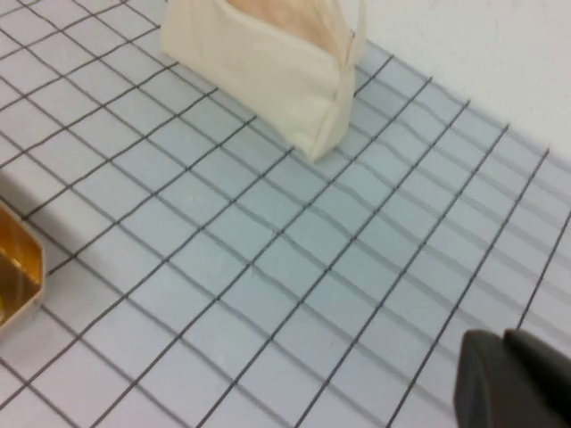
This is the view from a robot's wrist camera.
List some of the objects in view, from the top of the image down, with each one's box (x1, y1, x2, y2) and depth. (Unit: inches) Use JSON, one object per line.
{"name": "beige canvas bag", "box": [161, 0, 366, 161], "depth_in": 17.2}
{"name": "gold metal container", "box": [0, 204, 45, 339], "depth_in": 14.2}

